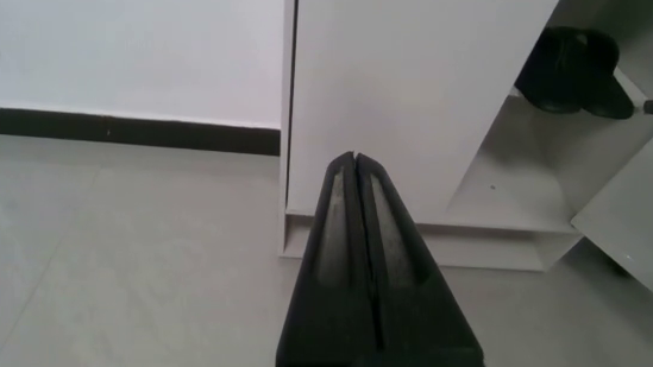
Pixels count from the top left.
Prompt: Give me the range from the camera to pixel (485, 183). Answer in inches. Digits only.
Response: 24

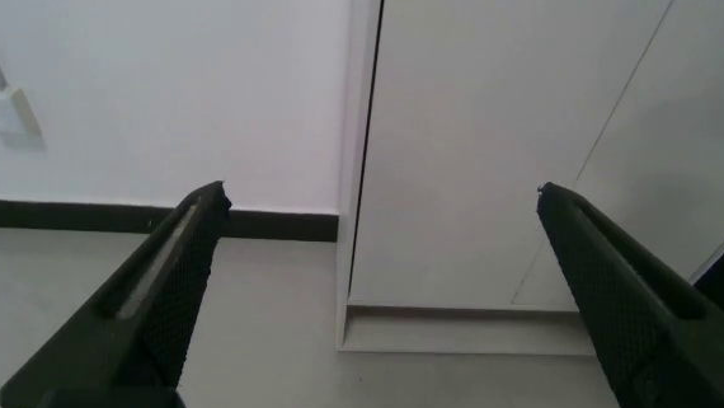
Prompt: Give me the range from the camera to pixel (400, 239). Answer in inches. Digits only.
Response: 19

